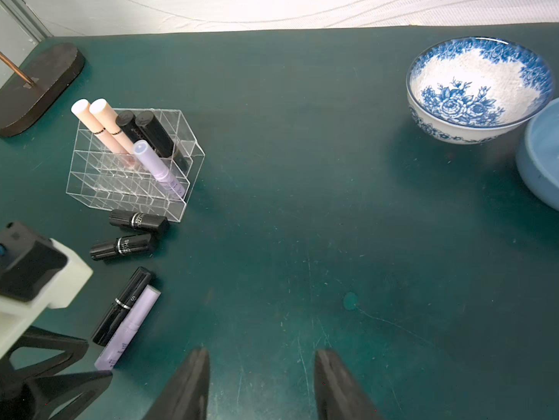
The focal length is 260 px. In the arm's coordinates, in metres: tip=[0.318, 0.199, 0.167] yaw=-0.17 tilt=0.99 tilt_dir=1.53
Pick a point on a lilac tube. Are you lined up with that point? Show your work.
Lilac tube: at (156, 166)
Spot straight below the gripper: (291, 370)
Offset right in the picture ≈ -0.126 m
Offset up in the picture ≈ 0.176 m
Picture right, in the arm's axes = (cos(yaw), sin(yaw)) = (cos(-0.17), sin(-0.17)) = (0.986, -0.169)
Picture up, in the arm's axes = (-sin(yaw), cos(yaw)) = (0.169, 0.986)
Move = offset right × picture right + offset up × picture up = -0.126 × (0.986, -0.169) + 0.176 × (0.169, 0.986) = (-0.094, 0.195) m
New position = tip + move = (0.318, 0.199) + (-0.094, 0.195) = (0.224, 0.394) m
Length of the move = √((-0.094)² + 0.195²) = 0.216 m
Lined up (within 0.02 m)? 0.216 ≥ 0.02, so no
